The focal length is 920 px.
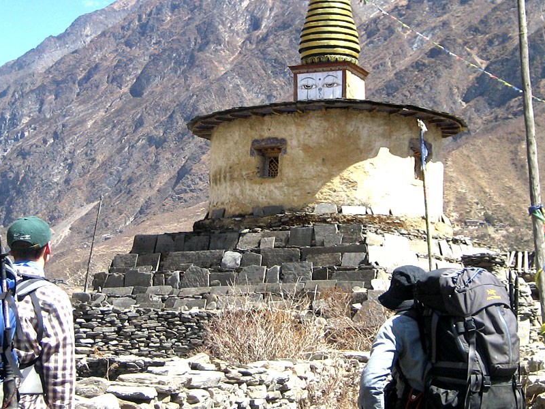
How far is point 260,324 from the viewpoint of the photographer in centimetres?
1019

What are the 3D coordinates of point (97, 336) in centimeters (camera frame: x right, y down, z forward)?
(-251, 190, 1328)

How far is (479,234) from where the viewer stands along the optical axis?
61.4 meters

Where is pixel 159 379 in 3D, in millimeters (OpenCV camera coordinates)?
(-950, 1463, 7732)

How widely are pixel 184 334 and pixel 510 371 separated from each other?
854cm

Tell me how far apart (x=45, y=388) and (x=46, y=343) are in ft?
0.68

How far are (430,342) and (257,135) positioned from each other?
484 inches

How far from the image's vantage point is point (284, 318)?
1077 centimetres

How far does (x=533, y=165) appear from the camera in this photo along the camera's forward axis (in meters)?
11.7

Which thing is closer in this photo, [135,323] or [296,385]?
[296,385]

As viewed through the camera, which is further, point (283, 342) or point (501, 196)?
point (501, 196)

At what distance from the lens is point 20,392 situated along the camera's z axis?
390 cm

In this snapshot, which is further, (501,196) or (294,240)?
(501,196)

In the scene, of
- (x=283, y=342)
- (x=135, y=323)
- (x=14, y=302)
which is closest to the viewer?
(x=14, y=302)

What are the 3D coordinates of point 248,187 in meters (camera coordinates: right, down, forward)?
(-0.42, -0.30, 16.59)

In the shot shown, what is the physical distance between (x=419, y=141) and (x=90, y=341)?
22.9 feet

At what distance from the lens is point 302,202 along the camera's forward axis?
1595cm

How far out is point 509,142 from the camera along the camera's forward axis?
256 feet

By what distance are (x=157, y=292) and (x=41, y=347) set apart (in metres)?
11.3

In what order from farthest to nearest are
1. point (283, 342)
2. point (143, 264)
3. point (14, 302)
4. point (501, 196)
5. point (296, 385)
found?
point (501, 196) > point (143, 264) > point (283, 342) > point (296, 385) > point (14, 302)

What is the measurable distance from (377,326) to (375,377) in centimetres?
708

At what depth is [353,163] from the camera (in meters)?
16.0

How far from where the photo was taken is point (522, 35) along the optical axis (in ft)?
41.7
